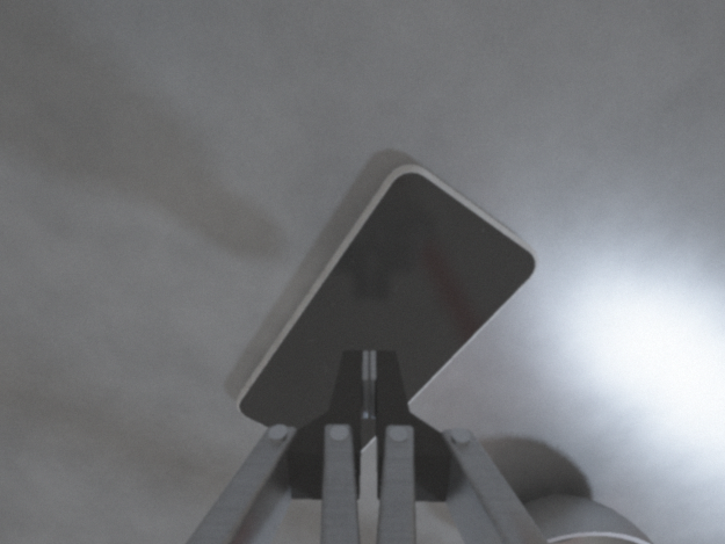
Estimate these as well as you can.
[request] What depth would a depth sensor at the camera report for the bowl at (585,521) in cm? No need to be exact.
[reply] approximately 18 centimetres
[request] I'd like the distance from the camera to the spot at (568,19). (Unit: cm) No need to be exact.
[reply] approximately 12 centimetres
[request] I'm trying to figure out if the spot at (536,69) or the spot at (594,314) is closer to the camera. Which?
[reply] the spot at (536,69)
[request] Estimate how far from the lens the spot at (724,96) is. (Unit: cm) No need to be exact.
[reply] approximately 12 centimetres
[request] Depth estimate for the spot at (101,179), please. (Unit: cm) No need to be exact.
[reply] approximately 14 centimetres
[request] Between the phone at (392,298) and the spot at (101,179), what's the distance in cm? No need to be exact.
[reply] approximately 13 centimetres
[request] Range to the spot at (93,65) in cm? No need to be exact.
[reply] approximately 13 centimetres
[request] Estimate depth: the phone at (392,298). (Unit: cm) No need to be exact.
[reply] approximately 15 centimetres
